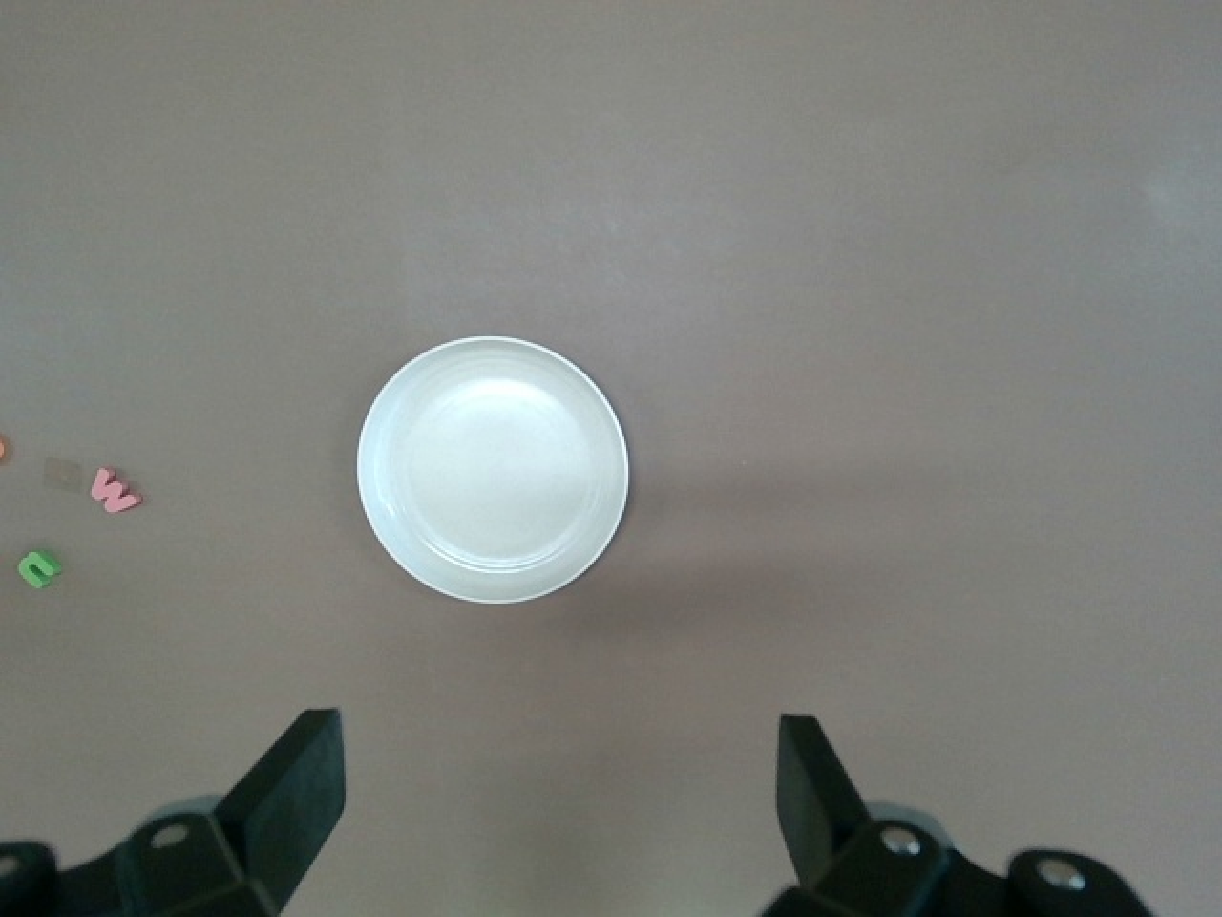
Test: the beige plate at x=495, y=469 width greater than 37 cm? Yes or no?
No

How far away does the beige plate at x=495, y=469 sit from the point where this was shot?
55.8 cm

